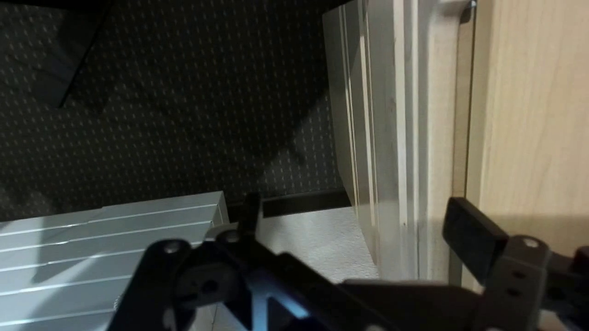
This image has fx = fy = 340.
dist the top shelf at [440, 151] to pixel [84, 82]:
981 millimetres.
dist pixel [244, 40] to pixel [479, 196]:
794 millimetres.
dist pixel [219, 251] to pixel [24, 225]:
974 millimetres.
